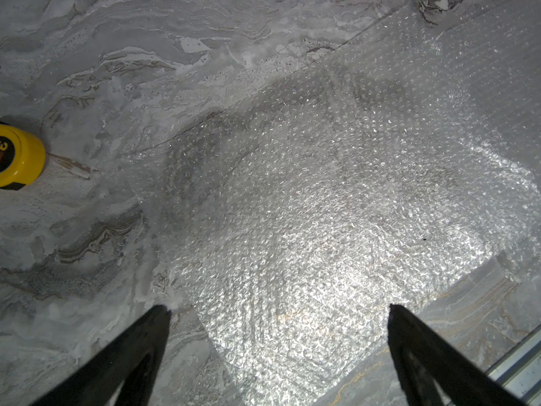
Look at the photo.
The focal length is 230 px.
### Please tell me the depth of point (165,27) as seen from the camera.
0.277 m.

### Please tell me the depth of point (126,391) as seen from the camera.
0.083 m.

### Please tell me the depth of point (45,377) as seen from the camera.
0.237 m.

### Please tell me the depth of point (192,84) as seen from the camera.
0.272 m.

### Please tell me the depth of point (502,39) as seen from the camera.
0.302 m.

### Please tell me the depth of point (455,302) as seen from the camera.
0.260 m.

